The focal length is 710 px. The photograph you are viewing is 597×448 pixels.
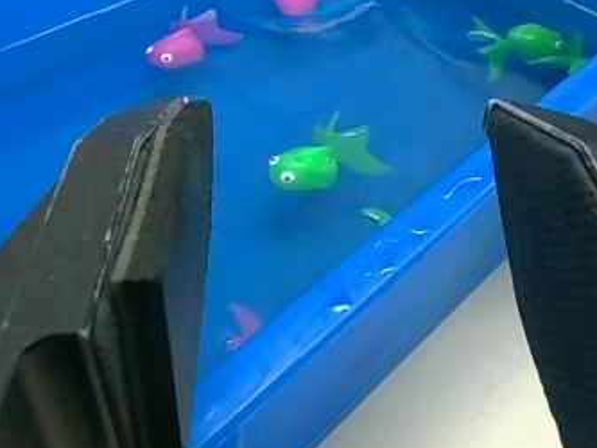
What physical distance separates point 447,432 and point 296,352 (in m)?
0.084

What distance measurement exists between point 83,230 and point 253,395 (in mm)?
57

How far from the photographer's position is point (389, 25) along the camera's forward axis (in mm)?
287

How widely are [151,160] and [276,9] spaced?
237 millimetres

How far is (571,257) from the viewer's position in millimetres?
71

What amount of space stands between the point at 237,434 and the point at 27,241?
2.58 inches

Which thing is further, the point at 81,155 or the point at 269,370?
the point at 269,370

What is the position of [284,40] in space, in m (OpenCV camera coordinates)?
(-0.006, -0.074, 0.276)

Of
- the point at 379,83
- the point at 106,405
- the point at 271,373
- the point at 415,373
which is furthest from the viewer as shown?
the point at 379,83

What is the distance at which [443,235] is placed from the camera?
0.137 metres

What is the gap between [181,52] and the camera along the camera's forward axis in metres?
0.262

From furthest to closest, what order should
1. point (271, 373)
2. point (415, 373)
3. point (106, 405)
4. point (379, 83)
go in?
1. point (379, 83)
2. point (415, 373)
3. point (271, 373)
4. point (106, 405)

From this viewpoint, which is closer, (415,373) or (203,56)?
(415,373)

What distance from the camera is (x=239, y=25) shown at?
281 mm

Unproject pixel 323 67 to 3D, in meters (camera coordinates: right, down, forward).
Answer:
(0.009, -0.061, 0.266)

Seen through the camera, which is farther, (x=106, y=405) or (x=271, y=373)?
(x=271, y=373)

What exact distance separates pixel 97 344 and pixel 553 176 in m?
0.050

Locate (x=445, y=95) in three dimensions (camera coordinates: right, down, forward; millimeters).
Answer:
(55, -48, 257)

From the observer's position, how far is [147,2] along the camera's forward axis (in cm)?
27.8

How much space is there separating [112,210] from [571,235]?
4.5cm

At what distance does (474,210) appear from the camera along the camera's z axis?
0.142 metres

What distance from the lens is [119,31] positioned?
271 millimetres

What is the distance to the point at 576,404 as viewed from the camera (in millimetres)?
72
